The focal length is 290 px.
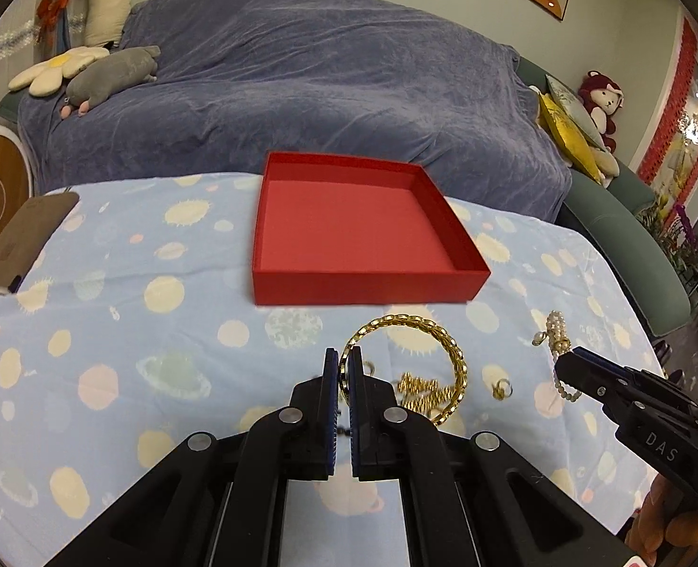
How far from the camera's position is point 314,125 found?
0.75 m

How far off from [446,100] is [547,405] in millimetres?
1200

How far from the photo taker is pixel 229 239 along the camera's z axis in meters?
0.32

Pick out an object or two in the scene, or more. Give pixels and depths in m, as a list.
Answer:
- empty red box (368, 282): 0.269 m

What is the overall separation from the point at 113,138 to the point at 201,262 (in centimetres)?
78.6

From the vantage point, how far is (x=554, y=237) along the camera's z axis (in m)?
0.51

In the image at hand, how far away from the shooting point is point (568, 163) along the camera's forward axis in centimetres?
107.8

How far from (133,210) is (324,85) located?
2.836ft

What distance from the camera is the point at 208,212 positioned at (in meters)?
0.35

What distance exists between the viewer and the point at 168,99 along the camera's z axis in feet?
2.15

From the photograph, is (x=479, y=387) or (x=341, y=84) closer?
(x=479, y=387)

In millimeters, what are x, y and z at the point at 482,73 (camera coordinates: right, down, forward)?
(666, -1046, 1074)

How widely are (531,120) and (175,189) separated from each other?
1.57 metres

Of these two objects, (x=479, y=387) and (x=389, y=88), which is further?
(x=389, y=88)

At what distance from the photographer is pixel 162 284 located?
10.24 inches

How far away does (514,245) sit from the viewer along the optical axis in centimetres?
44.7

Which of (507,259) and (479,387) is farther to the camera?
(507,259)

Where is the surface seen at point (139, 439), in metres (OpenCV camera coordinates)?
(-0.163, 0.121, 0.161)
